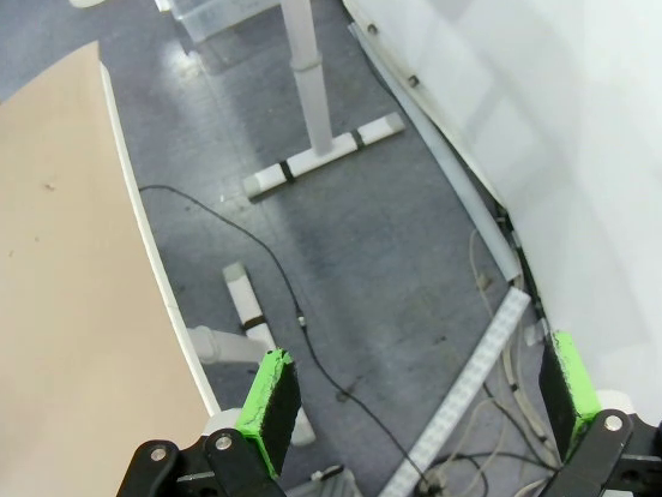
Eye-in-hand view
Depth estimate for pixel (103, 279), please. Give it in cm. 29.5 centimeters
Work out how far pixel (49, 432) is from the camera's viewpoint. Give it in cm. 25.9 centimeters
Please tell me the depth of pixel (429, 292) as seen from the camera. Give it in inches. 51.6 inches
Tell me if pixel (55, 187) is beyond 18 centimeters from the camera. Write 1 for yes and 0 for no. 1
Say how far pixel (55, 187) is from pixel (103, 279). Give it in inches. 4.2 inches
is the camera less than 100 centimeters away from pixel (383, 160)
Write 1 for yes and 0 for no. 0
